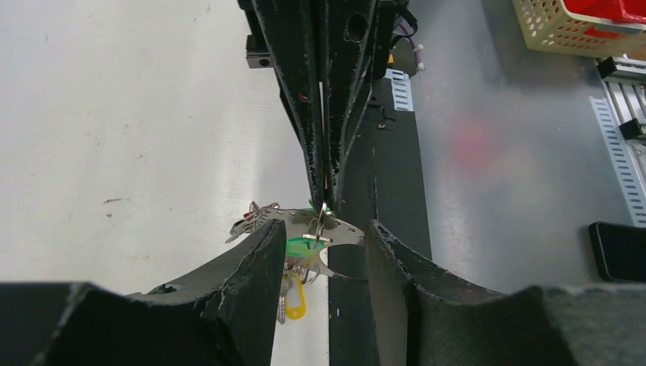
How far into the scene is the surface at <535, 97>, counting from the camera?
=> Approximately 52.6cm.
please estimate depth for the surface at <126, 72>
=> Approximately 40.3cm.
Compute the depth of the surface at <554, 59> in camera coordinates.
=> Approximately 56.5cm.
The surface at <327, 296> — depth?
=> Approximately 36.4cm.
Camera-to-surface at <625, 54> range?
=> Approximately 56.4cm.
distance camera the surface at <197, 139>
=> Approximately 39.5cm.
